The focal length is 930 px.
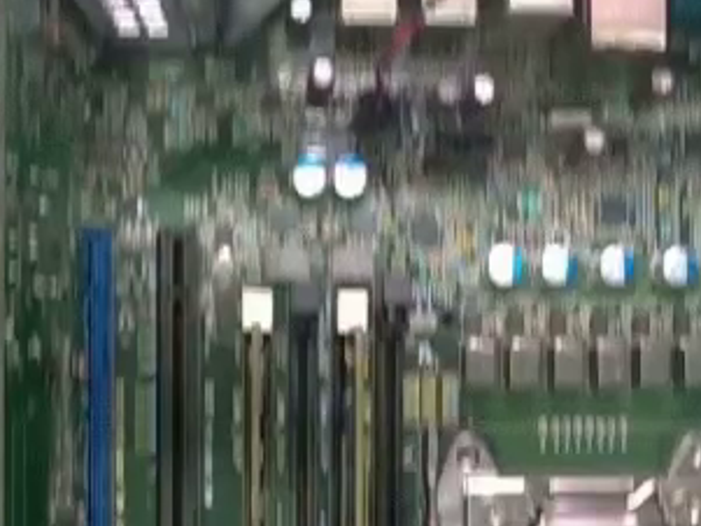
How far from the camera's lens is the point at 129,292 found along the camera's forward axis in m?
0.215

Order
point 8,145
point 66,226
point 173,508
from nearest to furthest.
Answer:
point 8,145, point 66,226, point 173,508

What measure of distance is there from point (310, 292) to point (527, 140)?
6.8 cm

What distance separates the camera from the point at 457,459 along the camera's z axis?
0.217m

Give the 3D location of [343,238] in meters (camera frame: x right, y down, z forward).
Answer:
(-0.002, -0.006, 0.220)

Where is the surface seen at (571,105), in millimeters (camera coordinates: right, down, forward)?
(54, -38, 227)

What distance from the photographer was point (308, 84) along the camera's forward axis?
0.219m

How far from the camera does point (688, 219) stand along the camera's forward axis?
0.226 metres

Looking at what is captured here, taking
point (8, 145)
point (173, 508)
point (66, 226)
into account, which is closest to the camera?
point (8, 145)

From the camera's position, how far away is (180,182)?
21.8 centimetres

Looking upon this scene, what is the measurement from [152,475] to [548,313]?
0.101 m

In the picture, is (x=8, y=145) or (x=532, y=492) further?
(x=532, y=492)

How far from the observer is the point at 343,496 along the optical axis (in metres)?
0.213

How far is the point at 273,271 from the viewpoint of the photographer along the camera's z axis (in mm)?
218

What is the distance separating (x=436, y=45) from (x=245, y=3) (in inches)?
1.81

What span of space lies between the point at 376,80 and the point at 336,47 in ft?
0.078

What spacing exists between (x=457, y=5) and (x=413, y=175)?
40 mm

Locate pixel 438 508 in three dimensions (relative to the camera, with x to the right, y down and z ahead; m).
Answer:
(0.021, 0.058, 0.214)

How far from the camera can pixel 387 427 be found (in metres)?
0.216

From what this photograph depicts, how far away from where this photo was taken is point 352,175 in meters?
0.212

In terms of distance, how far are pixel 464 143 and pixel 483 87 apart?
0.048ft

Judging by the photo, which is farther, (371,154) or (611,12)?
(371,154)
